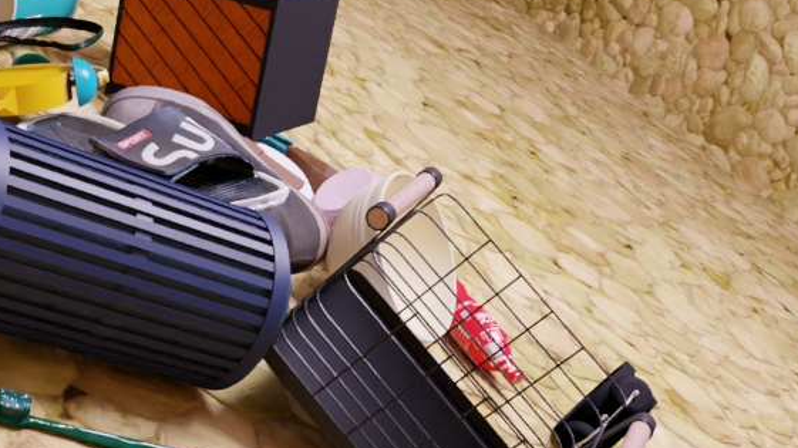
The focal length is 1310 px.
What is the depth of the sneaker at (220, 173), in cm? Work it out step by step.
Opposite edges: (105, 106), (326, 243)
True size across the view ≈ 22.1 cm
Size in the image = √((326 − 105)² + (243 − 106)²) = 260 px
Depth = focal length × true size / size in the image = 1310 × 22.1 / 260 = 111.4 cm
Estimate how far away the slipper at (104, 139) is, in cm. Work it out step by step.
Opposite edges: (45, 115), (286, 200)
True size across the view ≈ 20.0 cm
Size in the image = √((286 − 45)² + (200 − 115)²) = 256 px
Depth = focal length × true size / size in the image = 1310 × 20.0 / 256 = 102.3 cm
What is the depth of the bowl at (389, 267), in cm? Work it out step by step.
Opposite edges: (423, 172), (425, 343)
True size across the view ≈ 15.1 cm
Size in the image = √((425 − 423)² + (343 − 172)²) = 171 px
Depth = focal length × true size / size in the image = 1310 × 15.1 / 171 = 115.7 cm
